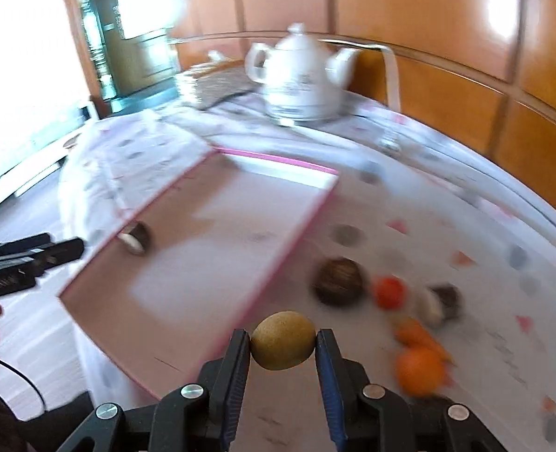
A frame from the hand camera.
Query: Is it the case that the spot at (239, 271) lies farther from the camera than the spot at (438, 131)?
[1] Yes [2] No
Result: 2
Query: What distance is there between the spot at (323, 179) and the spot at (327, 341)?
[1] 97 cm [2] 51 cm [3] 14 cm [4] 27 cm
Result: 4
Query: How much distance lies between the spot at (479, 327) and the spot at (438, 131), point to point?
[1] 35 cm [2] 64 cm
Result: 1
